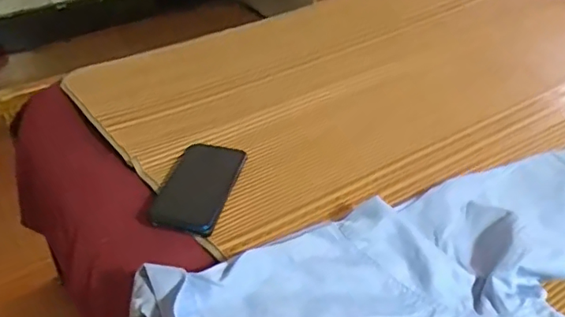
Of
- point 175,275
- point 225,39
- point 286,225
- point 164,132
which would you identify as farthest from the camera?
point 225,39

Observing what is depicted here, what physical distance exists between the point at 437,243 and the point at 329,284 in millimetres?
134

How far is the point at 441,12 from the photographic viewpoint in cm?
110.8

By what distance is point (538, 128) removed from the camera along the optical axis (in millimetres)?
799

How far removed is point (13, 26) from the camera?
6.887 ft

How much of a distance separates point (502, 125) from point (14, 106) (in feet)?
2.524

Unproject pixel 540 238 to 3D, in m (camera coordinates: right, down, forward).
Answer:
(0.259, 0.080, 0.563)

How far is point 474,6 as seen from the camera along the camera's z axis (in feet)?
3.649

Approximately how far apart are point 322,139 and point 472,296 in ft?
0.989

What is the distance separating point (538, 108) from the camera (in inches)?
33.08

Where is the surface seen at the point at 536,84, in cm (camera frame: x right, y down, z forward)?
(40.7, -11.8, 90.0)

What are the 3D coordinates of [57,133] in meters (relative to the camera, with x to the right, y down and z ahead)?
(-0.345, -0.038, 0.860)

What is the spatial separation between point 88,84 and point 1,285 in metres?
0.596

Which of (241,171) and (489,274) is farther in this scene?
(241,171)

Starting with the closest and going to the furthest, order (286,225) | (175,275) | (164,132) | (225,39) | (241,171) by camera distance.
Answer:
(175,275) < (286,225) < (241,171) < (164,132) < (225,39)

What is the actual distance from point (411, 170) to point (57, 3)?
1822 millimetres

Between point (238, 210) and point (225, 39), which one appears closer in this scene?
point (238, 210)

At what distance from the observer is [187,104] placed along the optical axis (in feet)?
2.820

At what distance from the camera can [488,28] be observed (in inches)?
41.28

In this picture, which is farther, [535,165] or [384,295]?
[535,165]

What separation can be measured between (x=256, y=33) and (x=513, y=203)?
56.9 centimetres

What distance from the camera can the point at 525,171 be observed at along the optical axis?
2.287 ft

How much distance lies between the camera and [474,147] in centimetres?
76.6
